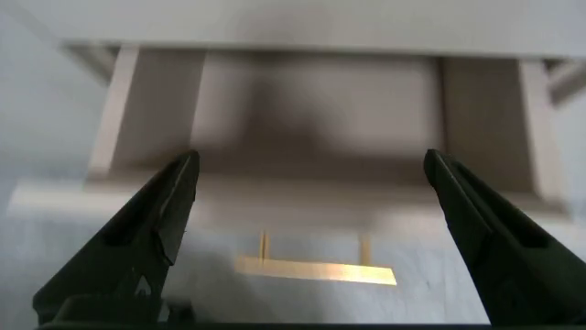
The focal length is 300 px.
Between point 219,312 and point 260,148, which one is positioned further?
point 219,312

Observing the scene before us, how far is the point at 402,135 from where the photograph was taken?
36.6 cm

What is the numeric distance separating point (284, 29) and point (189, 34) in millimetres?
60

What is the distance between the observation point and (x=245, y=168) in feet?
1.25

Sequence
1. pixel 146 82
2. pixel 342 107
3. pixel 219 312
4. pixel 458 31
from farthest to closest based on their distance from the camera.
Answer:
pixel 219 312 → pixel 342 107 → pixel 146 82 → pixel 458 31

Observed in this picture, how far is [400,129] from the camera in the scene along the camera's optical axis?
366 millimetres

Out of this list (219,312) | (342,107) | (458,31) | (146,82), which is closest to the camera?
(458,31)

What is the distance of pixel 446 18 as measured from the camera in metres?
0.16

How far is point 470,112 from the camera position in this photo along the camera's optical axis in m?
0.30

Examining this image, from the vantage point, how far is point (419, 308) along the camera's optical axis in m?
0.65

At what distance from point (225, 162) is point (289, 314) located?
0.45 m

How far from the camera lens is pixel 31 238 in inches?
29.28

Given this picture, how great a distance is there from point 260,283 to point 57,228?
0.53 metres

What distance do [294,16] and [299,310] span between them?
0.64m

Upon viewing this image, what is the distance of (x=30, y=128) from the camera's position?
0.38m

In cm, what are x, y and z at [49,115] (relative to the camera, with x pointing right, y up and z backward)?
(-27.1, 5.4, -33.3)

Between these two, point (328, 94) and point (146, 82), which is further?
point (328, 94)

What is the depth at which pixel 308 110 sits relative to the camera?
15.02 inches

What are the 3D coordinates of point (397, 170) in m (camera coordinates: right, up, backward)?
(0.130, -0.007, -0.366)

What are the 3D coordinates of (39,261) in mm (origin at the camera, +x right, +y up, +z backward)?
(-618, -239, -728)

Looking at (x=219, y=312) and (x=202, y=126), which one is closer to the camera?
(x=202, y=126)

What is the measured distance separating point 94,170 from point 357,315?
0.60m

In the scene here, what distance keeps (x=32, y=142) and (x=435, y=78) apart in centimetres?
57.5
